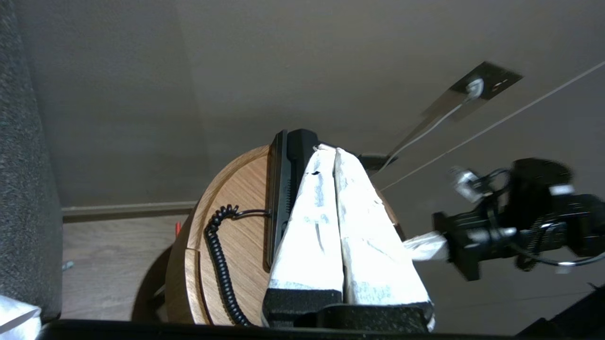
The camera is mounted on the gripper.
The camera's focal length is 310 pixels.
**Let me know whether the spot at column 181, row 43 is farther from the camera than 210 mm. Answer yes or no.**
yes

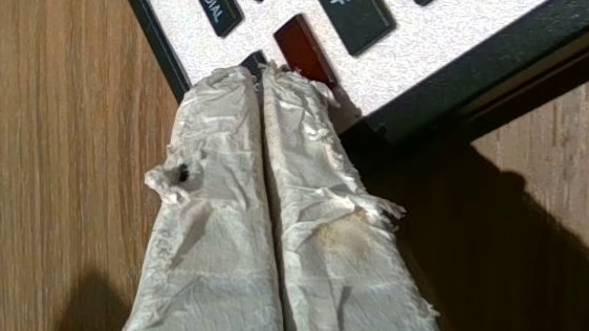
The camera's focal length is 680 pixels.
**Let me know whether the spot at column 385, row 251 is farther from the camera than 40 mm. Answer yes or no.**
yes

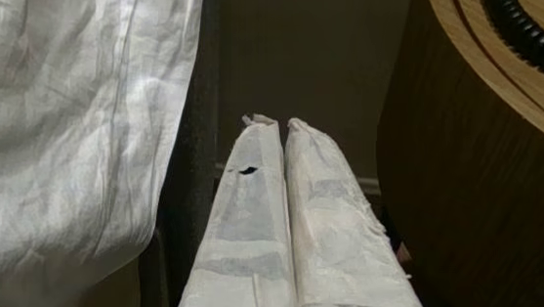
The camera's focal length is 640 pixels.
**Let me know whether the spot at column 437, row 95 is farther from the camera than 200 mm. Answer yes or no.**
yes

